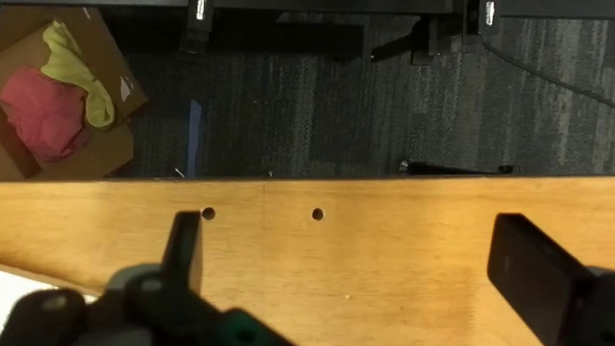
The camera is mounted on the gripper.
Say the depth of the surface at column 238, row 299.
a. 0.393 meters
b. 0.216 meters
a.
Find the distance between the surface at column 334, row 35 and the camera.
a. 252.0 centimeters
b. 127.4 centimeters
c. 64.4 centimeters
b.
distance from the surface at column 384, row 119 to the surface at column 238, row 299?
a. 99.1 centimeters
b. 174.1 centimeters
a.
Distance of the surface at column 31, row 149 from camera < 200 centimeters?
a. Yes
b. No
a.
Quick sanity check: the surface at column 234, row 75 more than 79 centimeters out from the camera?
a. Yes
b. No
a.
